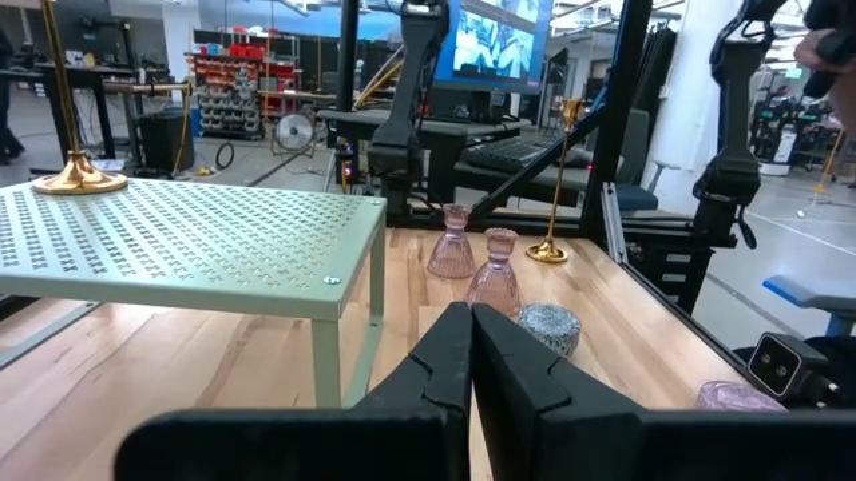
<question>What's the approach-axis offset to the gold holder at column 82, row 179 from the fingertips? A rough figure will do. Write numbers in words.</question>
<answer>two hundred seventy millimetres</answer>
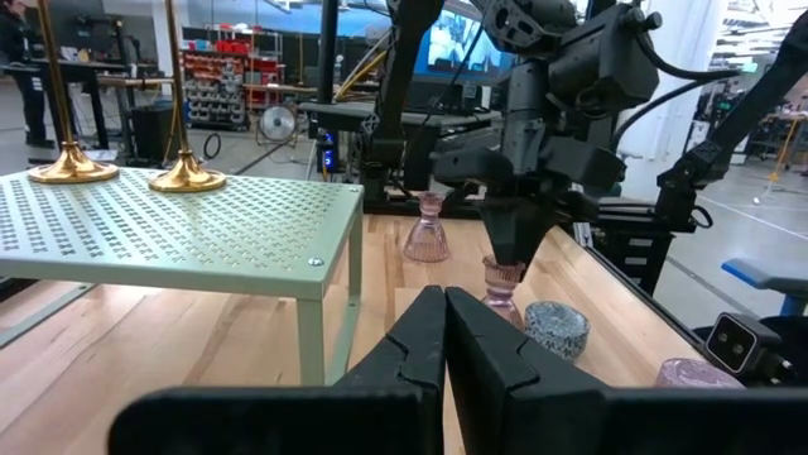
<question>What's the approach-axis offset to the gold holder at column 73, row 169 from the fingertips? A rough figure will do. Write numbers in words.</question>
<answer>two hundred sixty-seven millimetres</answer>
